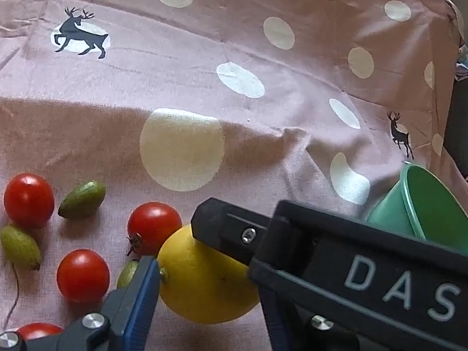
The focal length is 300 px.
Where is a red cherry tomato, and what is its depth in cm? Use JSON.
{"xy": [28, 198], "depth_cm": 13.3}
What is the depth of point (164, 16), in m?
0.342
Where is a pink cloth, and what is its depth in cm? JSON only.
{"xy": [276, 62], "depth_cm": 42.0}
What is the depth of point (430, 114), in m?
0.505
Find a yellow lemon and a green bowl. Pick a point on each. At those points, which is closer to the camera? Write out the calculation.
Yellow lemon: at (206, 285), depth ≈ 11.6 cm
Green bowl: at (408, 202), depth ≈ 18.9 cm
Compare the depths: 11.6 < 18.9
Closer: yellow lemon
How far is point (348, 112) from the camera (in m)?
0.440
